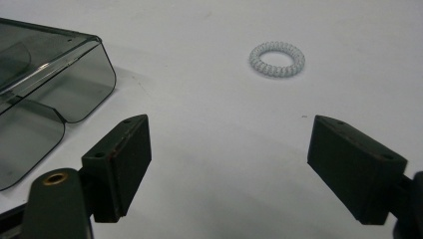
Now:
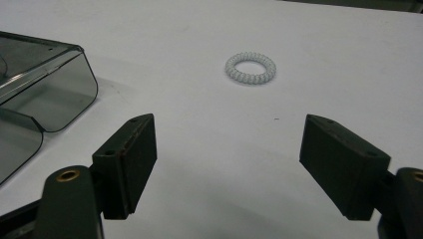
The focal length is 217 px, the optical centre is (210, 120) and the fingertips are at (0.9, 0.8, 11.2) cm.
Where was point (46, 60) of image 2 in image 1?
[66, 51]
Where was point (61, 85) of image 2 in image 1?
[81, 75]
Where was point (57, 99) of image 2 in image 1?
[77, 89]
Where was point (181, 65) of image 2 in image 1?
[202, 55]
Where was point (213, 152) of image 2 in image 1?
[235, 150]
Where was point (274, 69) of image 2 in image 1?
[302, 61]
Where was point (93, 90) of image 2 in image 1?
[111, 80]
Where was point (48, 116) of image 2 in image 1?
[69, 107]
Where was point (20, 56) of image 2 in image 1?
[42, 47]
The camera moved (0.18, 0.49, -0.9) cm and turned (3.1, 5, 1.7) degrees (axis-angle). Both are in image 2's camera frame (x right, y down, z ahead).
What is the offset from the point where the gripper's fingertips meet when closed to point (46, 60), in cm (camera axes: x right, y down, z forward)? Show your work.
In image 1: (66, 51)
Lens distortion: small
Without the rotation = (66, 51) rotated by (-3.1, -5, -1.7) degrees = (38, 64)
Shift in x = 38 - 46 = -8 px, too small to triangulate
Estimated depth ≈ 15.6 cm
Right of the camera = (x - centre x) · depth / focal length = (46 - 210) · 15.6 / 217 = -11.8 cm
Down from the camera = (y - centre y) · depth / focal length = (60 - 120) · 15.6 / 217 = -4.3 cm
Offset = (right, down, depth) - fingertips = (-11.8, -4.3, 15.6) - (0.9, 0.8, 11.2) = (-12.7, -5.1, 4.4) cm
If I closed now, would that point be between the fingertips? no
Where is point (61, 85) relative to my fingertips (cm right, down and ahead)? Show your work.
In image 1: (81, 75)
Lens distortion: small
Without the rotation = (81, 75) rotated by (-3.1, -5, -1.7) degrees = (54, 89)
Shift in x = 54 - 61 = -7 px, too small to triangulate
Estimated depth ≈ 16.9 cm
Right of the camera = (x - centre x) · depth / focal length = (61 - 210) · 16.9 / 217 = -11.6 cm
Down from the camera = (y - centre y) · depth / focal length = (85 - 120) · 16.9 / 217 = -2.7 cm
Offset = (right, down, depth) - fingertips = (-11.6, -2.7, 16.9) - (0.9, 0.8, 11.2) = (-12.5, -3.5, 5.7) cm
If I closed now, would that point be between the fingertips? no
